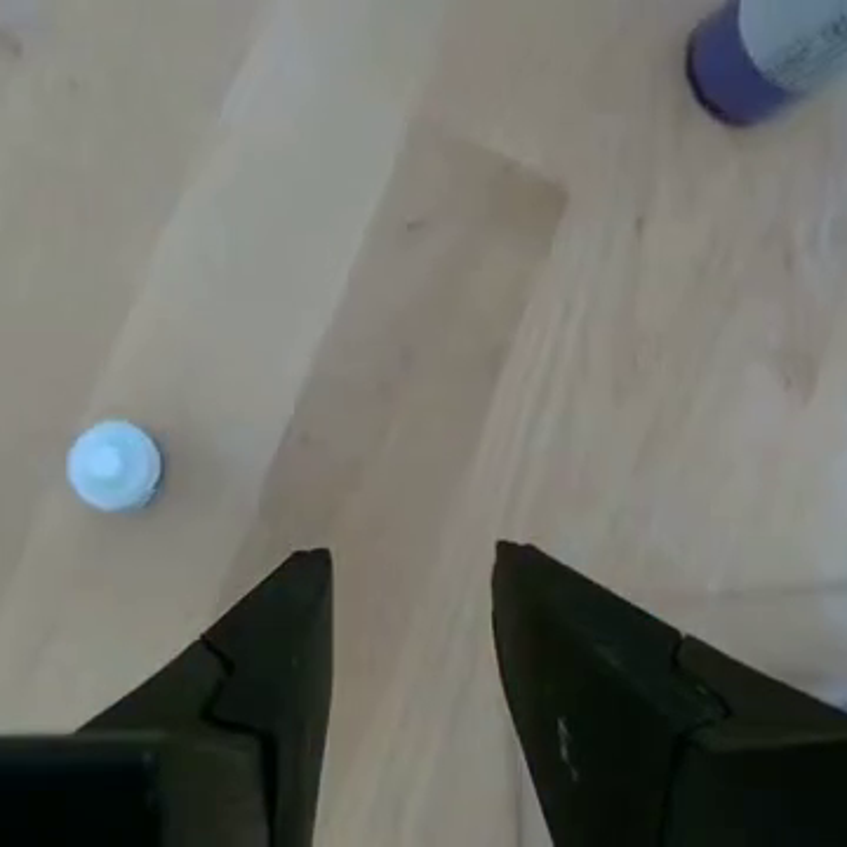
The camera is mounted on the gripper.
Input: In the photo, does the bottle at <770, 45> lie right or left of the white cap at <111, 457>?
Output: right
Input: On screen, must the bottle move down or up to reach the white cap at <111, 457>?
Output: down
